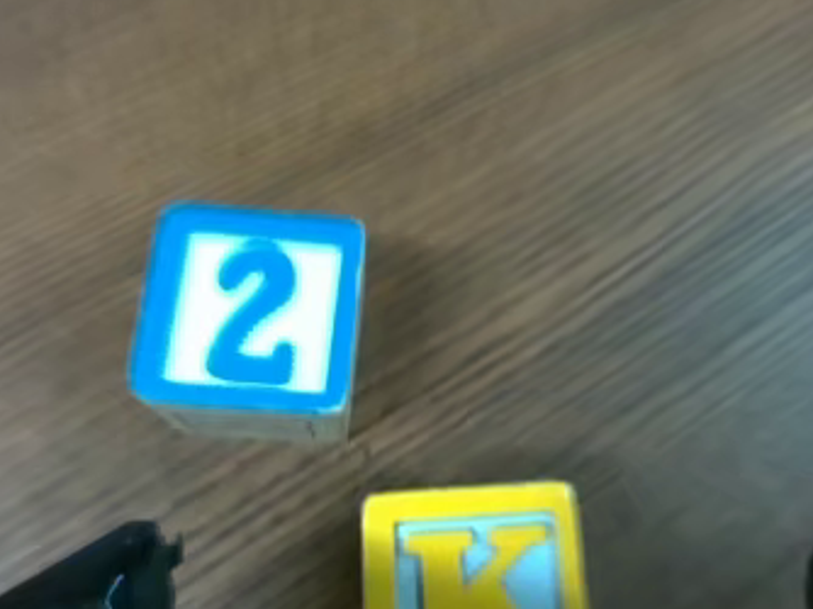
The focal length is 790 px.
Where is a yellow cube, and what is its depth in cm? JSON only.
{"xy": [471, 561], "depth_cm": 10.6}
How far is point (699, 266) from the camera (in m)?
0.160
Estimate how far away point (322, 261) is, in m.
0.115
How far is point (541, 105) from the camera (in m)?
0.166
